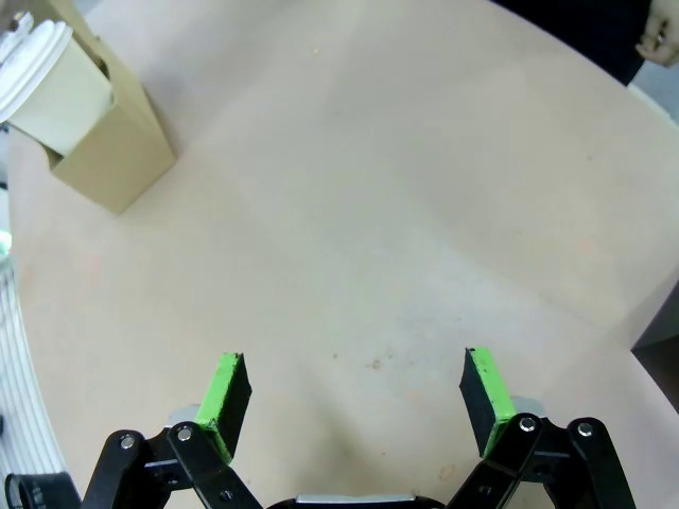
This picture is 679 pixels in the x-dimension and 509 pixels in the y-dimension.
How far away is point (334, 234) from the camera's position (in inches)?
10.41

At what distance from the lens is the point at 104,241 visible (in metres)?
0.33

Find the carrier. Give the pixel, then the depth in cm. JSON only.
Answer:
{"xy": [110, 148], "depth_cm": 26.9}

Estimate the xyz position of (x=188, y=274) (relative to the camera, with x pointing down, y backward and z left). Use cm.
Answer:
(0.9, -28.6, 11.8)

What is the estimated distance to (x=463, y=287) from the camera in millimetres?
231

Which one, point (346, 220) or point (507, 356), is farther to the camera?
point (346, 220)

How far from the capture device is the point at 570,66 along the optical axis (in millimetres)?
260

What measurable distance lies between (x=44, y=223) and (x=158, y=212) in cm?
20.9

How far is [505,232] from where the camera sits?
234 mm

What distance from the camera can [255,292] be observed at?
266 mm

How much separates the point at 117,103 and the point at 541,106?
32.8 centimetres

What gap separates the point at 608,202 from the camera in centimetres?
22.0

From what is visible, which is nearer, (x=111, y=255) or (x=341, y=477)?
(x=341, y=477)

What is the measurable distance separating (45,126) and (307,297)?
9.34 inches

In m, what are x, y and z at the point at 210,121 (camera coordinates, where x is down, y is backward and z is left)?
(-0.134, -0.336, 0.123)

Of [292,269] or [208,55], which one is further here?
[208,55]

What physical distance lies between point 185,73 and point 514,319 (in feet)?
1.34

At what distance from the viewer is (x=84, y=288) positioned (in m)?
0.32
